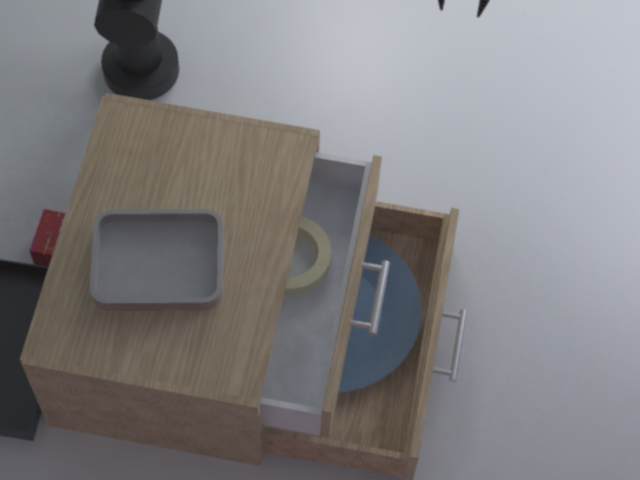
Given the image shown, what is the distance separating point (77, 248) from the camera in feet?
5.884

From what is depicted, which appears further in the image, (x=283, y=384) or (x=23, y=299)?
(x=23, y=299)

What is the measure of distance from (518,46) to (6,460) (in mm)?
1007

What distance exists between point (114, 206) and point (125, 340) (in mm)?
191

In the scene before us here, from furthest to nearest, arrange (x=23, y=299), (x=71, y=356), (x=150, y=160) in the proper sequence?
(x=23, y=299) > (x=150, y=160) > (x=71, y=356)

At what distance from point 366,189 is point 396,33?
0.456 meters

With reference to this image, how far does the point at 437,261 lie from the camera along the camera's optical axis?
1946mm

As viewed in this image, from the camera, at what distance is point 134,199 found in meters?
1.828

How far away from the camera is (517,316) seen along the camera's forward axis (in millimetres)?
2004

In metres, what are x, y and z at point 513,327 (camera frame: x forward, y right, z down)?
(1.996, 0.275, 0.124)

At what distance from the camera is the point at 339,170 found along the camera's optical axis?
75.46 inches

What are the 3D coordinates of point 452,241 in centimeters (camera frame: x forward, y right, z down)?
(194.2, 18.3, 0.2)

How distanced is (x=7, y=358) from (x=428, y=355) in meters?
0.585

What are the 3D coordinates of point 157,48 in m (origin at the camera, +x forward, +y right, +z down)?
(2.109, -0.244, -0.287)

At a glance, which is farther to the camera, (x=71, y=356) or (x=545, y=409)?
(x=545, y=409)

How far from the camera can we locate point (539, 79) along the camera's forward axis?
219.3 cm

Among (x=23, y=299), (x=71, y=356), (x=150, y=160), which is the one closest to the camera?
(x=71, y=356)

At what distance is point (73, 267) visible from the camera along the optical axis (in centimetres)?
178.1

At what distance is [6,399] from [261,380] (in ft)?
1.369

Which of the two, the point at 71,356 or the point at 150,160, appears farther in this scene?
the point at 150,160

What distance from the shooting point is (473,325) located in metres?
1.996

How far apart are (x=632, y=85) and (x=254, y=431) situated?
2.807 feet

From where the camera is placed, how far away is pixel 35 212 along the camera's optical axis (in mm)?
2064
